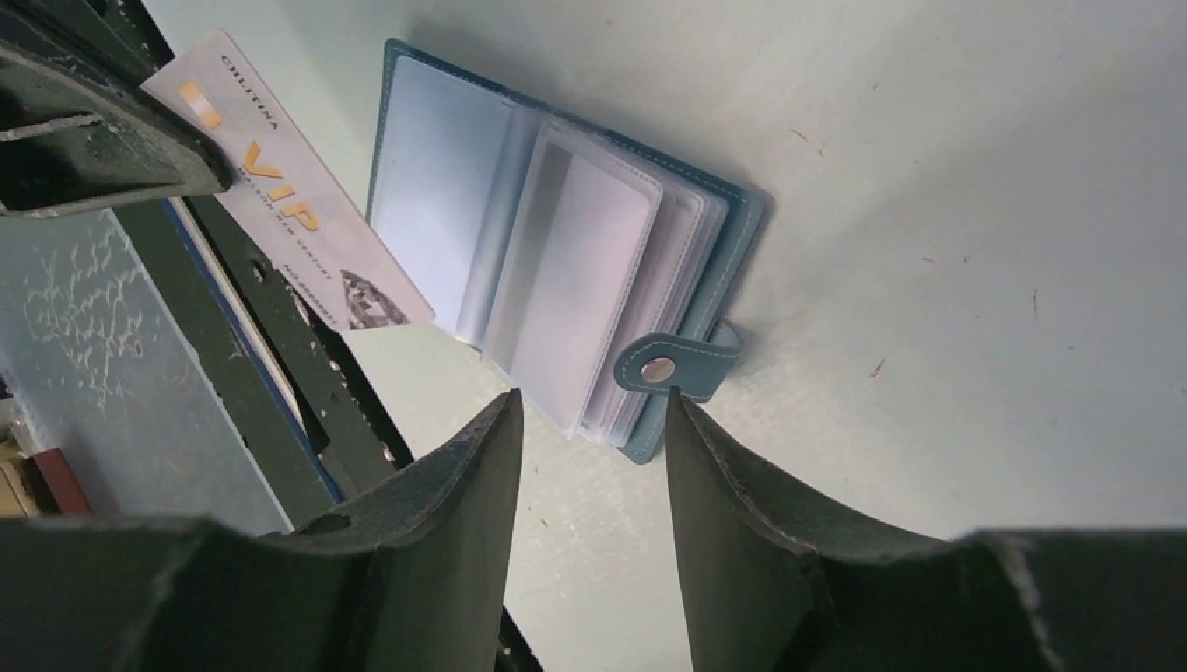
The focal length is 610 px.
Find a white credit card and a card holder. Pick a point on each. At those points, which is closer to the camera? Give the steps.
White credit card: pixel (286, 202), depth ≈ 16.5 cm
Card holder: pixel (574, 238), depth ≈ 19.4 cm
Depths: 16.5 < 19.4
Answer: white credit card
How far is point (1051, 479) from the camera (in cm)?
15.8
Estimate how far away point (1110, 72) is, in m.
0.132
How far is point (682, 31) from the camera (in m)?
0.178
